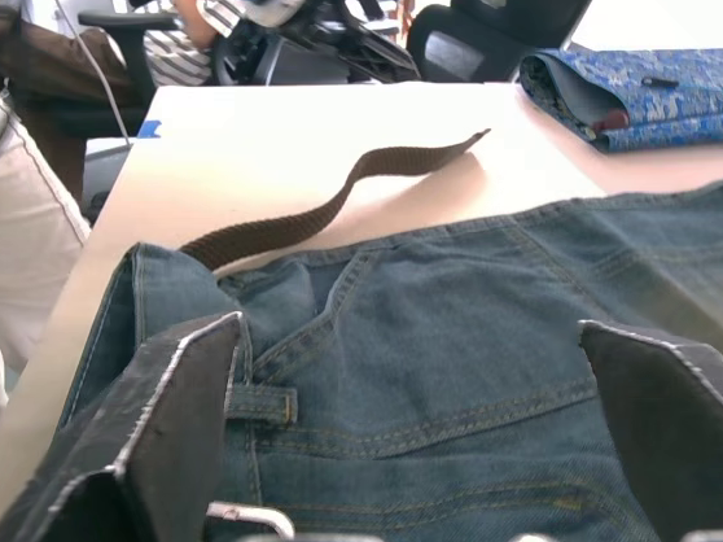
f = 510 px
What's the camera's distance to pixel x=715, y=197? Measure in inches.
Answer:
Looks like 15.5 inches.
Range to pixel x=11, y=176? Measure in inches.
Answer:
The camera is 23.2 inches from pixel x=11, y=176.
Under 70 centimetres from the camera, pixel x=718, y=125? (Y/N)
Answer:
Y
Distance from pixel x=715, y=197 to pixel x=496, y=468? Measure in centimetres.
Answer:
I'd say 33.3 centimetres.
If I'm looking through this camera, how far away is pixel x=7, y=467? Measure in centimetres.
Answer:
Estimated at 20.2 centimetres.
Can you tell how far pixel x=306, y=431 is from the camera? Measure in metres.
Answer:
That's 0.198 metres.
